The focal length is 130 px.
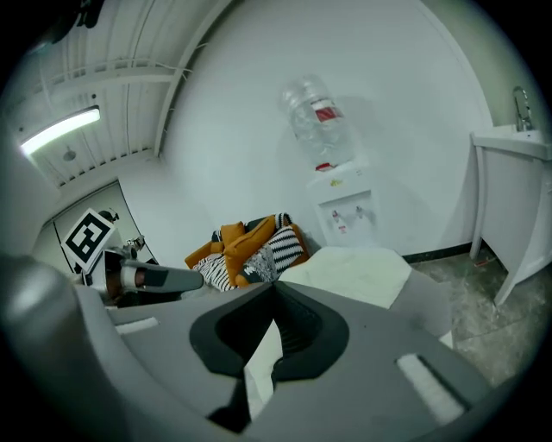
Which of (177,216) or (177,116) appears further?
(177,216)

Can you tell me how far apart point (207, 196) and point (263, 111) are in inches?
50.31

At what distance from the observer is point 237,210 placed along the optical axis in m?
1.387

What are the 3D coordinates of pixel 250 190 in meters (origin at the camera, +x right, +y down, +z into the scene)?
(-0.242, -0.281, 1.162)

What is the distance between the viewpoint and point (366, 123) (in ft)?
1.401

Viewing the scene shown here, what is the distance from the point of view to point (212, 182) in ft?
4.703

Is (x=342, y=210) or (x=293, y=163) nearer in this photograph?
(x=342, y=210)

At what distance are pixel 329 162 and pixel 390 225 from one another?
0.410 meters

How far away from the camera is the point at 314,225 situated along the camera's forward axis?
94.9 cm

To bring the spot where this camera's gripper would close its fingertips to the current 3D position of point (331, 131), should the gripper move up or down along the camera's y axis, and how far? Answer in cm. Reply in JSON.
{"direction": "up", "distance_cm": 40.9}

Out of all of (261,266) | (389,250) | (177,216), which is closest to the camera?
(389,250)

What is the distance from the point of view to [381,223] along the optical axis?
471 millimetres

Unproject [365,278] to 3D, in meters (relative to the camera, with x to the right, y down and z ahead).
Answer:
(0.337, 0.220, 0.410)

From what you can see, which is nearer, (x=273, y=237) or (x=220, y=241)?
(x=273, y=237)

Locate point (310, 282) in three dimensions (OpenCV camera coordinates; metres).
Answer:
(0.160, 0.298, 0.573)

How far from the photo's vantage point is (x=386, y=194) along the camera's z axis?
1.553ft

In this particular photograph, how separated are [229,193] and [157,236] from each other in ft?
5.990

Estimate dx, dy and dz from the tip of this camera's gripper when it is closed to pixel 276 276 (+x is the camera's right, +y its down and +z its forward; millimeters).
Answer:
(6, 271, 603)

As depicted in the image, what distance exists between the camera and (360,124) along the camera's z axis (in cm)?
43.6

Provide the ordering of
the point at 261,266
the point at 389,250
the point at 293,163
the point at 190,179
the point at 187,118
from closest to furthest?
the point at 389,250 < the point at 261,266 < the point at 293,163 < the point at 187,118 < the point at 190,179

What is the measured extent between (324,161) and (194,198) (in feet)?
6.654

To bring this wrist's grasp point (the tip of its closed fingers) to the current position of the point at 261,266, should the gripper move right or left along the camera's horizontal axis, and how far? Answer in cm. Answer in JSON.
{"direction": "left", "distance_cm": 7.4}

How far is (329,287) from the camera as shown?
51.3cm

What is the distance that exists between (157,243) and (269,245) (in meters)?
2.364

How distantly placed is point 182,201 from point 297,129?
101.78 inches

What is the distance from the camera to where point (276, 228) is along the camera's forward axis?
0.978 metres

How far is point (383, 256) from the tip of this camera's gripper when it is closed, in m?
0.485
